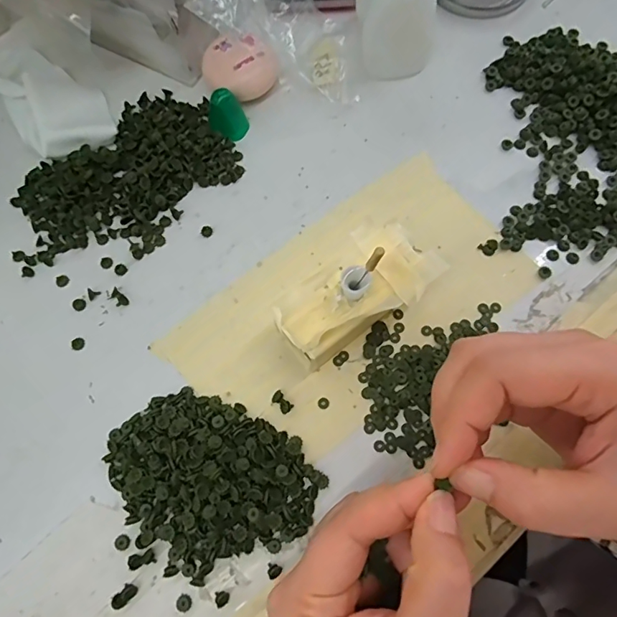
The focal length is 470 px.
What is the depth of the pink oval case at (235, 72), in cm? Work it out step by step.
Endpoints: (201, 68), (278, 68)
Physical span ≈ 5.0 cm
Span in pixels = 278 - 201 = 77 px
Distance = focal length × physical span / span in pixels = 470 × 5.0 / 77 = 30.5 cm
